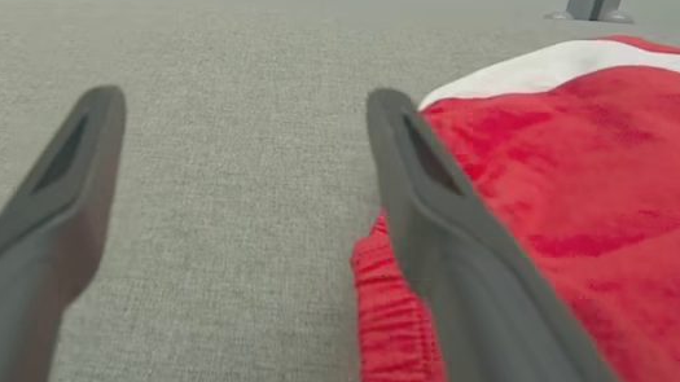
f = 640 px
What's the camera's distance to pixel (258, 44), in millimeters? Looks like 388 mm.
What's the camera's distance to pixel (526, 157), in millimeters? Looks like 262 mm.
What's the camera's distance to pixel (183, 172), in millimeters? Looks like 287 mm.
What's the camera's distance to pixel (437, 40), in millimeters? Looks like 409 mm.
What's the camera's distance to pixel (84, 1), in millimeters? Looks like 446 mm.
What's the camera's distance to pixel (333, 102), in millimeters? Looks like 337 mm.
